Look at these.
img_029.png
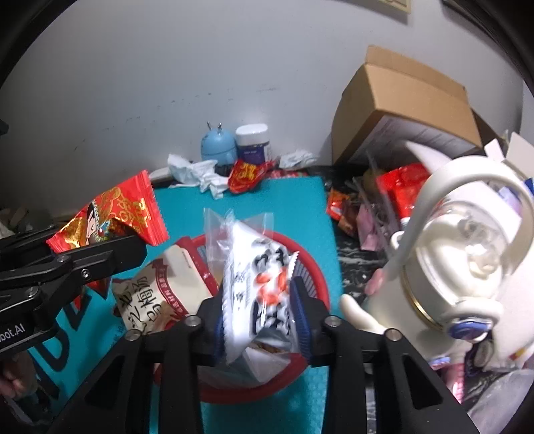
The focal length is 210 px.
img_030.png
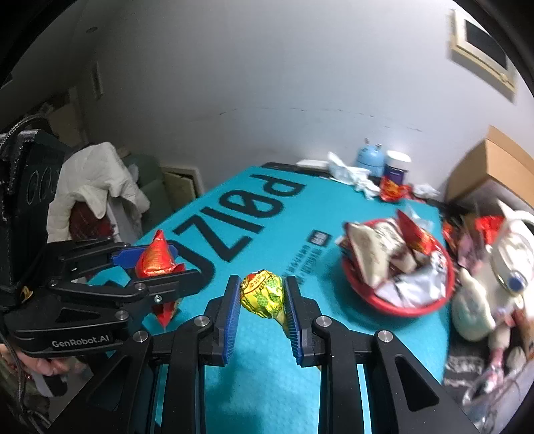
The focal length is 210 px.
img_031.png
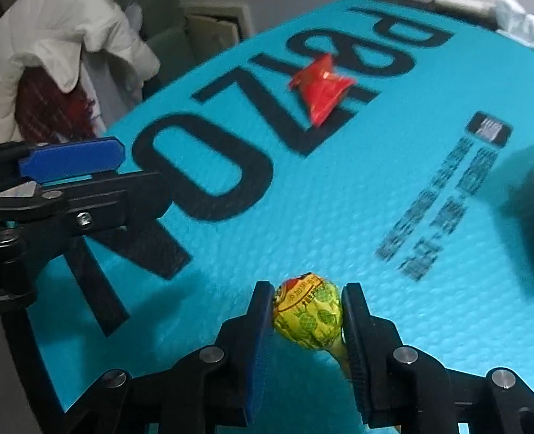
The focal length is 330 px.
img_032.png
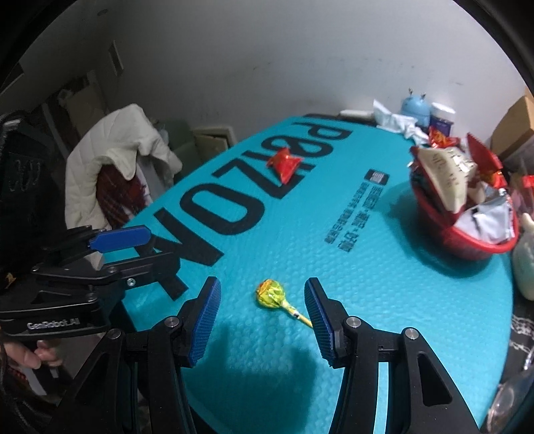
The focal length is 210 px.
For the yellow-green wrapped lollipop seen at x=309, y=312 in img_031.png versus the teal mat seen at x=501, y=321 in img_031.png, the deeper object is the teal mat.
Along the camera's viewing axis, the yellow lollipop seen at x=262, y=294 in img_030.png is 4 inches out.
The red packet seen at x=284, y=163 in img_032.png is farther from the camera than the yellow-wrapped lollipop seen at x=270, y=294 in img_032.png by 6 inches.
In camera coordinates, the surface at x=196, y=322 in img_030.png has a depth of 3 inches.
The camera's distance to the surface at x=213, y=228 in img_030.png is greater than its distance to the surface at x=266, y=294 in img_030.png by 13 inches.
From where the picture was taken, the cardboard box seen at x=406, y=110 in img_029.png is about 7 inches away.
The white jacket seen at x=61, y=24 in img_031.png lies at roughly 20 inches from the camera.
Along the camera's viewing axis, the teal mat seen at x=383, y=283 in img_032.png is 7 inches out.
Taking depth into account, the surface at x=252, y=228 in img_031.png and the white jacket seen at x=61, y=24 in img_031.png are 27 inches apart.
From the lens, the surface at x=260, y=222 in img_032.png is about 11 inches away.
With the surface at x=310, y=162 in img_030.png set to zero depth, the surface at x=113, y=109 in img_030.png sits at 22 inches.
